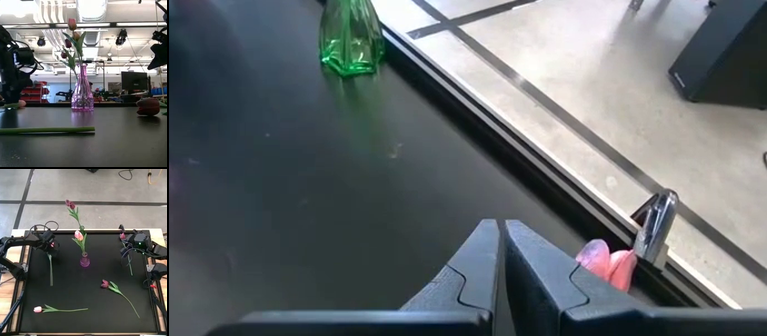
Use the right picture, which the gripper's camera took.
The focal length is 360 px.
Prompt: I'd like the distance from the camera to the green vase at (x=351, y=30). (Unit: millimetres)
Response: around 336 mm

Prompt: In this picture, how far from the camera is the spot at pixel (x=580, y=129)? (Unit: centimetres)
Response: around 164.2 cm

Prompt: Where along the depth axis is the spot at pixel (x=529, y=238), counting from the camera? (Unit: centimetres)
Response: around 8.7 cm

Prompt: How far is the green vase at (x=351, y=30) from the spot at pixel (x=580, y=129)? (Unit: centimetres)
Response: around 144.5 cm

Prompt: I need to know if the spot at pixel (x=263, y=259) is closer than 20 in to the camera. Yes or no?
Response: yes

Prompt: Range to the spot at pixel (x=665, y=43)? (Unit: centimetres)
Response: around 227.3 cm

